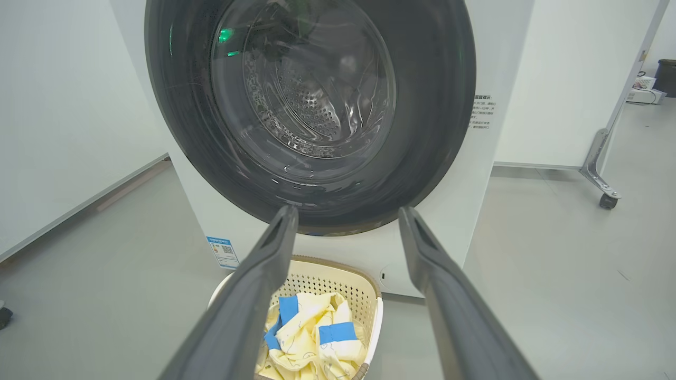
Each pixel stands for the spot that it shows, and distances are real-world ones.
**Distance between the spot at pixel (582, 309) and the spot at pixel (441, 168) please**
53 cm.

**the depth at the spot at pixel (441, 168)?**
34 cm.

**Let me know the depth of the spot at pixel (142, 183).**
112 cm.

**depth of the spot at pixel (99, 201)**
101 cm.

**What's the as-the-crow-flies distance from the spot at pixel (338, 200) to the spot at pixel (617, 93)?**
101 cm.

